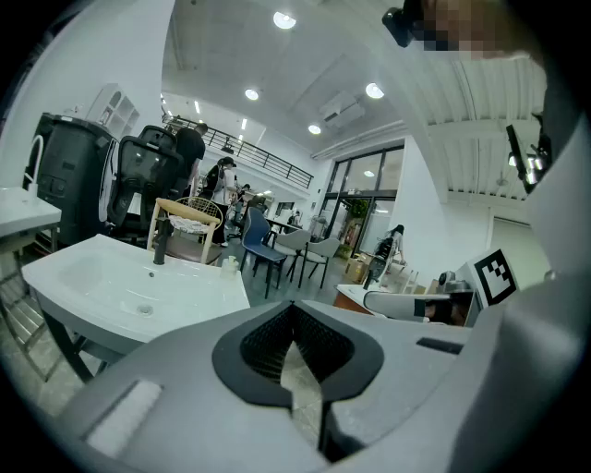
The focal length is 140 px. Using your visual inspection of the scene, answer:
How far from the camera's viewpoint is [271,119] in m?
5.222

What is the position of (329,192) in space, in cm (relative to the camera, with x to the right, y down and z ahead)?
(160.6, -199.9, 639.8)

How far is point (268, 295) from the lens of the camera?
141.3 centimetres

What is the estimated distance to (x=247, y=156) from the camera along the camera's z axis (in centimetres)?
551.4

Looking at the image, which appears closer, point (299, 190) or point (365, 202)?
point (365, 202)

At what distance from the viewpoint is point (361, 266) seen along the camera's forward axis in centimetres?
320.7

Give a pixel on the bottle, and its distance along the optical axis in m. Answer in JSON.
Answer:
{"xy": [231, 262], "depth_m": 0.532}

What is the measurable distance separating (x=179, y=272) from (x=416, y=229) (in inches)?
163.66

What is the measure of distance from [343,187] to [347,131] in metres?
2.598

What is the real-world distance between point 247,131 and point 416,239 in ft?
26.333

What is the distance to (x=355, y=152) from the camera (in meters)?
5.229

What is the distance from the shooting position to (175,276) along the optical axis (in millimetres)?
402

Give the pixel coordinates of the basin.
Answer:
(119, 287)

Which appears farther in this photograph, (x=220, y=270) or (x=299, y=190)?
(x=299, y=190)

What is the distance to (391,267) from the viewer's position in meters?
2.809

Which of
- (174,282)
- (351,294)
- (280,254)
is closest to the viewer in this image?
(174,282)

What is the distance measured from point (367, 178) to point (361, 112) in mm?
2534

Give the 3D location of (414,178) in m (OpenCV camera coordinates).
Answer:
(3.272, -1.539, 3.013)

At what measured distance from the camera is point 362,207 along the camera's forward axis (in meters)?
5.013
